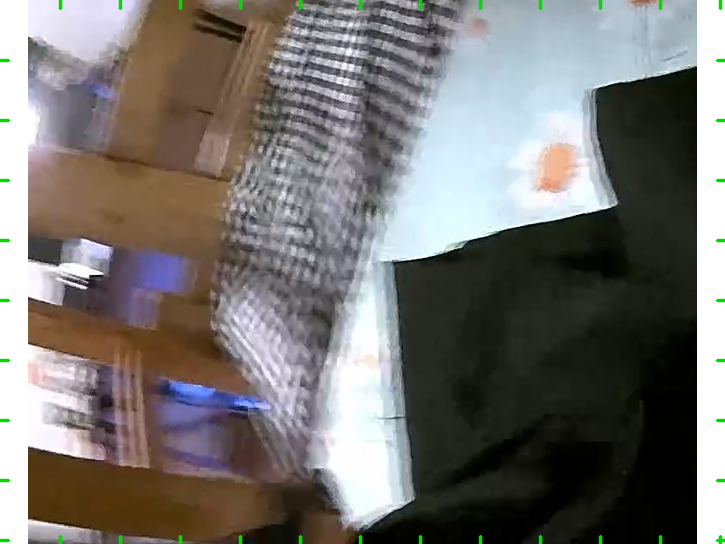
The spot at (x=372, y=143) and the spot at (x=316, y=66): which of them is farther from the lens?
The spot at (x=316, y=66) is further.

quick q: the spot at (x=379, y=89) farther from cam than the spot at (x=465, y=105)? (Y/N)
Y

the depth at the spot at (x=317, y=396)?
Roughly 0.421m from the viewpoint.

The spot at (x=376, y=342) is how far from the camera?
Close to 0.362m.

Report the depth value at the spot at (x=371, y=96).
The camera is 0.406m from the spot at (x=371, y=96).

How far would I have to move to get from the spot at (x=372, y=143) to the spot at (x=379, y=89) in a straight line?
Close to 0.048m.

